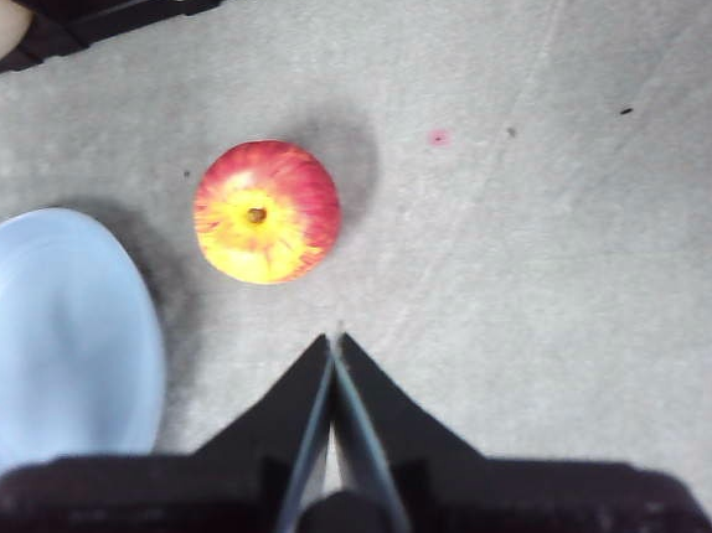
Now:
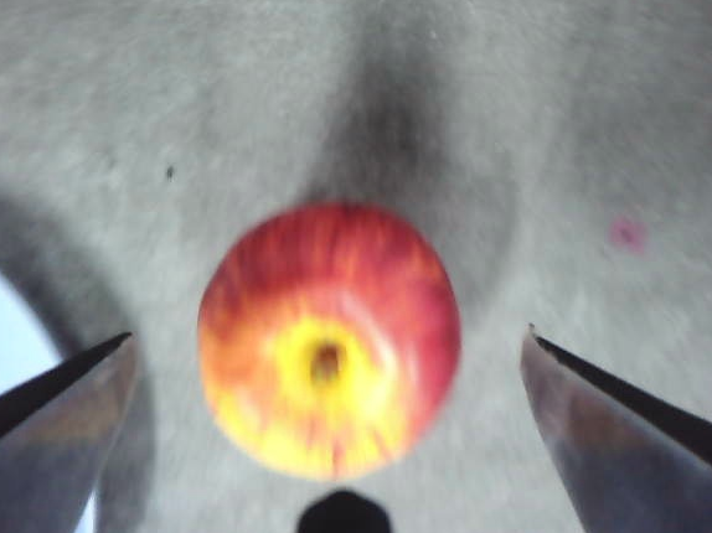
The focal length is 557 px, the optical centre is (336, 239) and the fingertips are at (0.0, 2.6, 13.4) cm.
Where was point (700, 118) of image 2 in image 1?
[462, 63]
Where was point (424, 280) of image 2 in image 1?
[297, 159]
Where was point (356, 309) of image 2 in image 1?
[263, 178]
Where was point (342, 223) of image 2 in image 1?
[252, 143]
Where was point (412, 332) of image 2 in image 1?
[294, 184]
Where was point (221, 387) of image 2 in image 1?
[202, 232]
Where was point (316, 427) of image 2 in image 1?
[254, 244]
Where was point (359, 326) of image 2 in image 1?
[267, 189]
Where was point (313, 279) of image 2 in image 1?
[239, 169]
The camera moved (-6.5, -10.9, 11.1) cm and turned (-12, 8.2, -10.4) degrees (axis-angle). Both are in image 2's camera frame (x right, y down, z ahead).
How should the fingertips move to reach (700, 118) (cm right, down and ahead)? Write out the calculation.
Match in image 1: (462, 63)
Lens distortion: small
Corrected for the turn = (462, 63) rotated by (12, -8.2, 10.4) degrees = (430, -48)
Shift in x = 430 - 700 = -270 px
Pixels from centre = 430 - 336 = 94 px
Depth = (focal length * move right - pixels from centre * move ahead) / shift = (557 * (-6.5) - 94 * 11.1) / (-270) = (-3620.5 - 1043.4) / (-270) = -4663.9 / (-270) = 17.3 cm
Right of the camera = (x - centre x) * depth / focal length = (700 - 336) * 17.3 / 557 = 11.3 cm
Down from the camera = (y - centre y) * depth / focal length = (118 - 239) * 17.3 / 557 = -3.8 cm
Offset = (right, down, depth) - fingertips = (11.3, -3.8, 17.3) - (0.0, 2.6, 13.4) = (11.3, -6.4, 3.9) cm
Between the fingers? no
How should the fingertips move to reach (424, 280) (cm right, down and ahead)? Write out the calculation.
Match in image 1: (297, 159)
Lens distortion: small
Corrected for the turn = (297, 159) rotated by (12, -8.2, 10.4) degrees = (239, 18)
Shift in y = 18 - 280 = -262 px
Pixels from centre = 18 - 239 = -221 px
Depth = (focal length * move down - pixels from centre * move ahead) / shift = (557 * (-10.9) - (-221) * 11.1) / (-262) = (-6071.3 - (-2453.1)) / (-262) = -3618.2 / (-262) = 13.8 cm
Right of the camera = (x - centre x) * depth / focal length = (424 - 336) * 13.8 / 557 = 2.2 cm
Down from the camera = (y - centre y) * depth / focal length = (280 - 239) * 13.8 / 557 = 1.0 cm
Offset = (right, down, depth) - fingertips = (2.2, 1.0, 13.8) - (0.0, 2.6, 13.4) = (2.2, -1.6, 0.4) cm
Between the fingers? maybe
